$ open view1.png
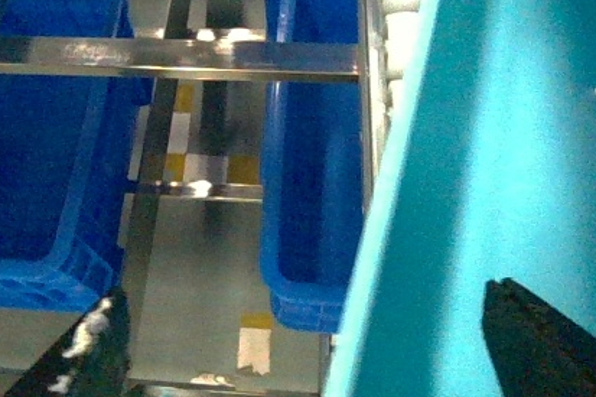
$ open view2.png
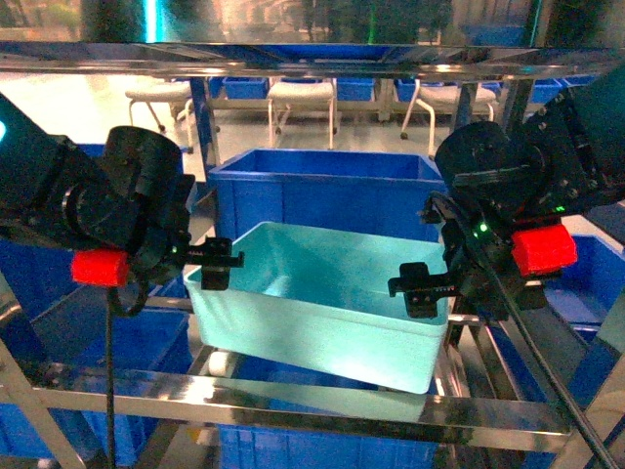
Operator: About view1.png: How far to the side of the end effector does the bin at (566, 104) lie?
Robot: 11.3 cm right
